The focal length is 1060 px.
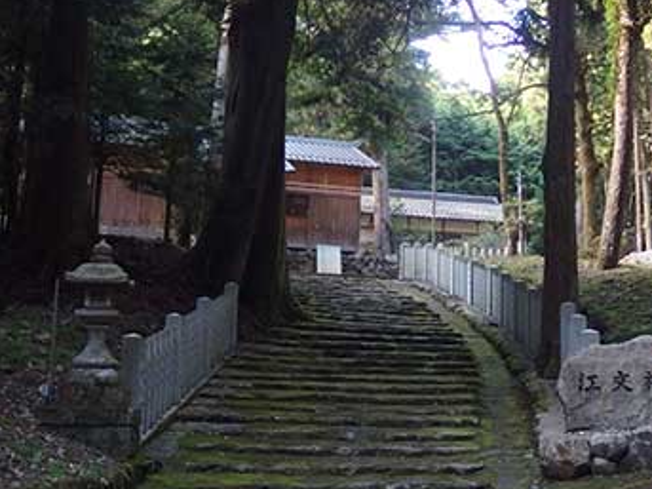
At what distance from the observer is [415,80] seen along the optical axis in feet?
104

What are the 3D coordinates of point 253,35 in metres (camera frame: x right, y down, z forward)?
(-1.28, -3.72, 18.89)

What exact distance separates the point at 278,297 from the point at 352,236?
1895cm

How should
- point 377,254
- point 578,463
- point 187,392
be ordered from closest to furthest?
1. point 578,463
2. point 187,392
3. point 377,254

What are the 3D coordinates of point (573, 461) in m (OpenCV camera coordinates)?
(2.29, 2.01, 9.79)

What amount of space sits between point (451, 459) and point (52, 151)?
8.38m

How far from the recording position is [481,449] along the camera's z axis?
11797 millimetres

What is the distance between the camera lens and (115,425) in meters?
10.4

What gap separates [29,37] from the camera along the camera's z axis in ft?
55.6

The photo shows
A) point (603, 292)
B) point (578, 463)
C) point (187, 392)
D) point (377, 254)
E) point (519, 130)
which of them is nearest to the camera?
point (578, 463)

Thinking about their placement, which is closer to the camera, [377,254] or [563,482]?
[563,482]

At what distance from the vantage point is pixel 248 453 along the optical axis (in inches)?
461

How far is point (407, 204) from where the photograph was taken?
53.5m

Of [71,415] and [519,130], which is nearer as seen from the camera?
[71,415]

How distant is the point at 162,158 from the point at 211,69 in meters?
4.53

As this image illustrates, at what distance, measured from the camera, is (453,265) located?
2614 centimetres

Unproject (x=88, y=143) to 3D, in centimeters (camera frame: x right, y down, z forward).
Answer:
(-370, -159, 1702)

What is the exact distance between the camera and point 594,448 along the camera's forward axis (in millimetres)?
9778

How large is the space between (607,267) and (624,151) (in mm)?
2334

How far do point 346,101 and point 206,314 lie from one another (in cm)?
973

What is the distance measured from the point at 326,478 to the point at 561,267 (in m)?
4.85

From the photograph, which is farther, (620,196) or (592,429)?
(620,196)

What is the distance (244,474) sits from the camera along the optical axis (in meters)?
11.0
